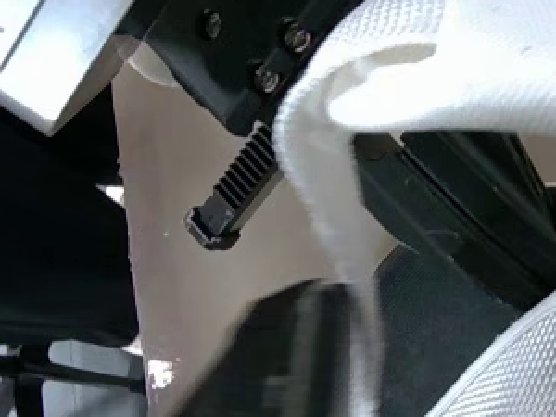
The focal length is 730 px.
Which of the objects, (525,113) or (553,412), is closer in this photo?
(525,113)

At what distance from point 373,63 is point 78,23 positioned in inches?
1.64

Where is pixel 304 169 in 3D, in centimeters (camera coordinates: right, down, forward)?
(0.4, -0.5, 10.5)

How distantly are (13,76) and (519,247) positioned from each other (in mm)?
89

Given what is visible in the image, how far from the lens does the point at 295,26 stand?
0.132 meters

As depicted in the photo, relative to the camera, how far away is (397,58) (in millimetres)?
78

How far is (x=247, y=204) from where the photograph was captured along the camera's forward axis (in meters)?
0.176

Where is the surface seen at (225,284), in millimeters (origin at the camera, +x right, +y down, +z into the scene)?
(-17, 26, 248)

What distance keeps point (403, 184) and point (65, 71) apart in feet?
0.213

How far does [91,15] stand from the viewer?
0.099 meters

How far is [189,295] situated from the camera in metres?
0.262

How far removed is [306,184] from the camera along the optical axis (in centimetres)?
10.8

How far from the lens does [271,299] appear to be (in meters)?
0.089

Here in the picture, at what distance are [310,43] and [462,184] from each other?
0.126 feet

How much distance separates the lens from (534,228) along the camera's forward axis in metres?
0.133

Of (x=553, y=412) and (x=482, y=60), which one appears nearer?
(x=482, y=60)

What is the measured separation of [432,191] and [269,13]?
44 millimetres

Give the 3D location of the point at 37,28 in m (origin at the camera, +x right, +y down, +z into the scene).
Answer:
(-0.031, -0.023, 0.101)

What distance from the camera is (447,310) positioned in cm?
16.0
